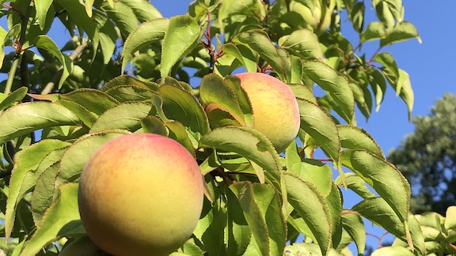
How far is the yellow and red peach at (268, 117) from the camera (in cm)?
34.2
